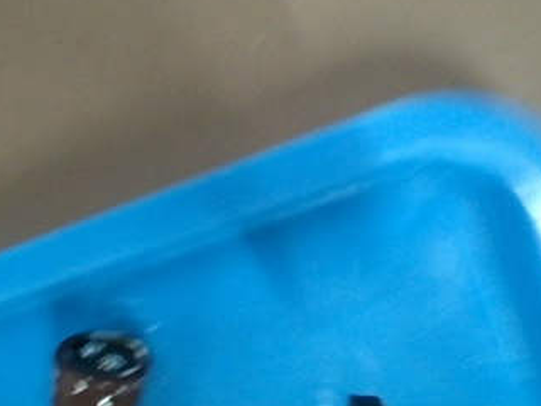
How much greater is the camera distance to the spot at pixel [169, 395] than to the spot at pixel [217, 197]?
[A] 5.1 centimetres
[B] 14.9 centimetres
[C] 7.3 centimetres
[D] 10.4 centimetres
[A]
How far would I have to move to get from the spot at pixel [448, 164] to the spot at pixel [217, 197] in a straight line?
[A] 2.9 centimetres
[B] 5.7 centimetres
[B]
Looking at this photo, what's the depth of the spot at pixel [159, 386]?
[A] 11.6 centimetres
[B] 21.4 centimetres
[B]
